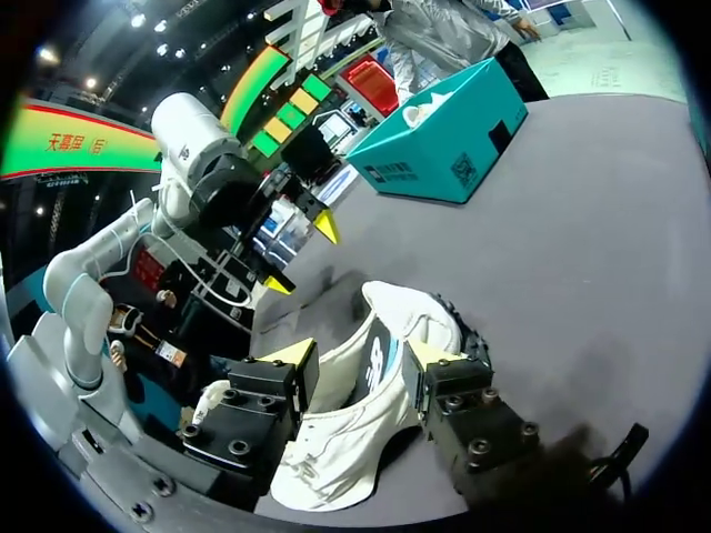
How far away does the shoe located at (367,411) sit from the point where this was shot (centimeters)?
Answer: 13.2 cm
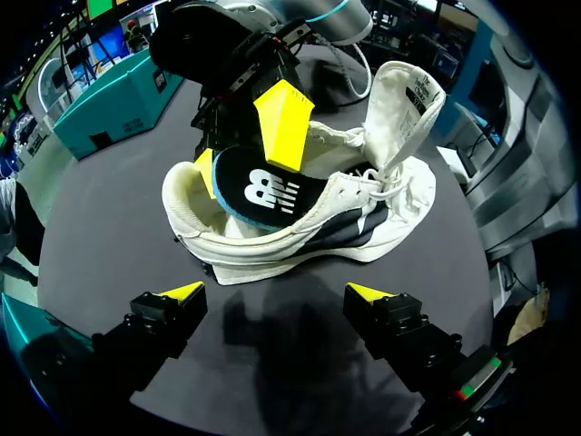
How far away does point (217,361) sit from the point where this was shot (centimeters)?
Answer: 14.7 cm
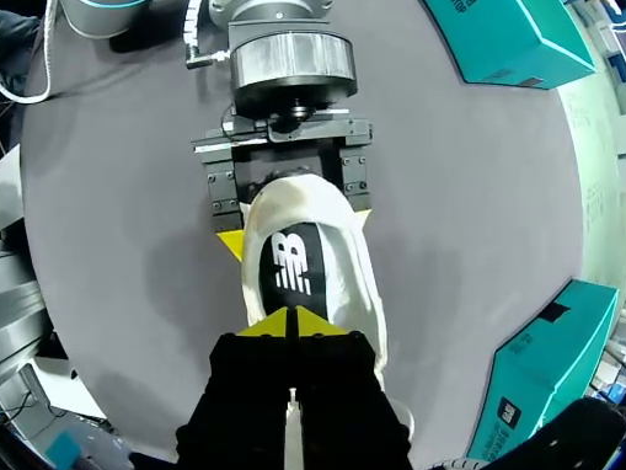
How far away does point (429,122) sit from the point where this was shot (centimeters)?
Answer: 25.5 cm
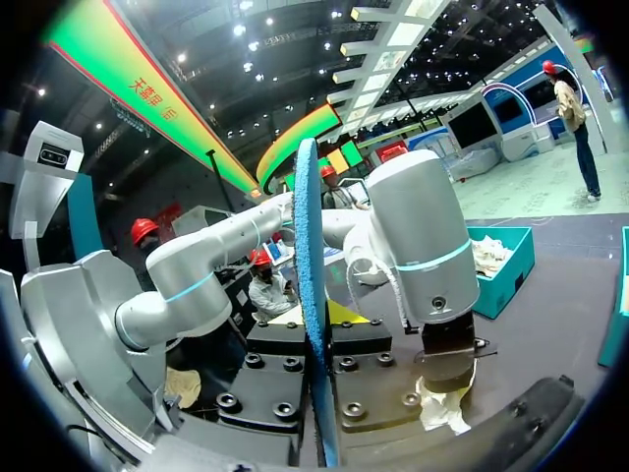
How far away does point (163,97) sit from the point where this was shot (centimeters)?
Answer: 339.5 cm
